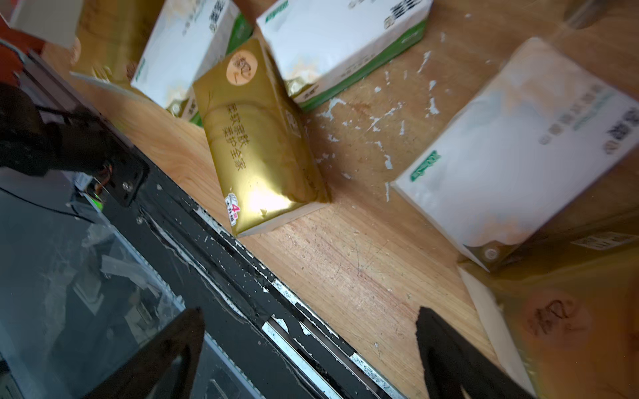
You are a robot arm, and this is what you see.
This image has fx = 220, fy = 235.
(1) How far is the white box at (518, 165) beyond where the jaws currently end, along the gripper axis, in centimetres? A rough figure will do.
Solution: 8 centimetres
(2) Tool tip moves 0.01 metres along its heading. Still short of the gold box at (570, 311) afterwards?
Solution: Yes
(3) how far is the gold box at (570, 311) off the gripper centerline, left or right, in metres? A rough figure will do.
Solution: 0.15 metres to the right
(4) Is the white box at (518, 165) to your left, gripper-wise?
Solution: No
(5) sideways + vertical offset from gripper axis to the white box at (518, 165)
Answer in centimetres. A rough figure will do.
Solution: 14 centimetres to the right, 4 centimetres up
